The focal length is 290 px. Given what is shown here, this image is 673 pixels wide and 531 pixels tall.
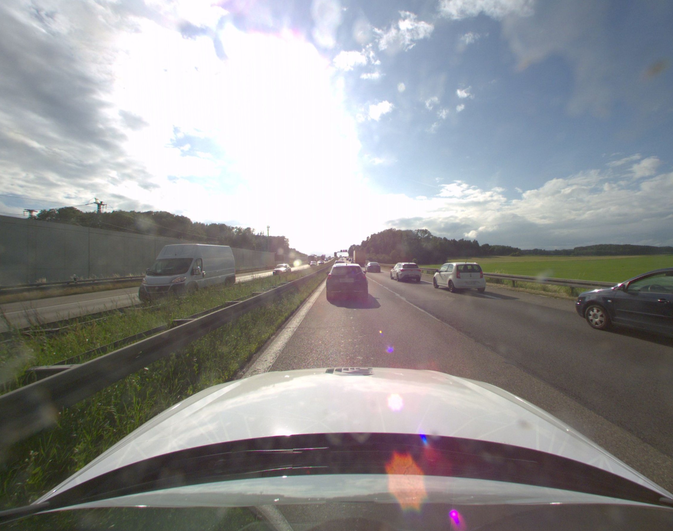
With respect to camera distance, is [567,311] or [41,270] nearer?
[567,311]

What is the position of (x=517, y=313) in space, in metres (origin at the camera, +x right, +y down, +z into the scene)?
(5.19, 1.36, 8.11)

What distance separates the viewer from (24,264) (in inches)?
923

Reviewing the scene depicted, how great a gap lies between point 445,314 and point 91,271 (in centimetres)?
3481

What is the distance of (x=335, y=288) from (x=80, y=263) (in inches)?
1161

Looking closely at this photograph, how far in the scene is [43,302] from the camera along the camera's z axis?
1629 cm

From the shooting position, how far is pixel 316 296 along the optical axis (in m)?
13.1

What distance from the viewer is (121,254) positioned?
33.4 metres

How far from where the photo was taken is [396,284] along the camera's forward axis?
1882cm

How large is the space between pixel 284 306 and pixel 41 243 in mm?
27876

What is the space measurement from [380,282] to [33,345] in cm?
1874

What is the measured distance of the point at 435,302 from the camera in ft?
33.6

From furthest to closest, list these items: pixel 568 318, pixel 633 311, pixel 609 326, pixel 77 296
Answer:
pixel 77 296 > pixel 568 318 > pixel 609 326 > pixel 633 311

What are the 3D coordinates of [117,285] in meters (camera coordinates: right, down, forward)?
(-18.01, 1.63, 24.46)

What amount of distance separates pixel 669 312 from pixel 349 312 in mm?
6625

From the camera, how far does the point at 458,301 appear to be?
34.7ft

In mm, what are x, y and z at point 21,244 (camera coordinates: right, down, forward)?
(-24450, -1653, 23147)

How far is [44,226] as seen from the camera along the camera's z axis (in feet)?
82.0

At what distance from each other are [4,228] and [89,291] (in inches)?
316

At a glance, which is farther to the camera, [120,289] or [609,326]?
[120,289]

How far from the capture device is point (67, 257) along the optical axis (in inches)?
1062

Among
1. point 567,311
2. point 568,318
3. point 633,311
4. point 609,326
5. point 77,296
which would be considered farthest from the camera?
point 77,296
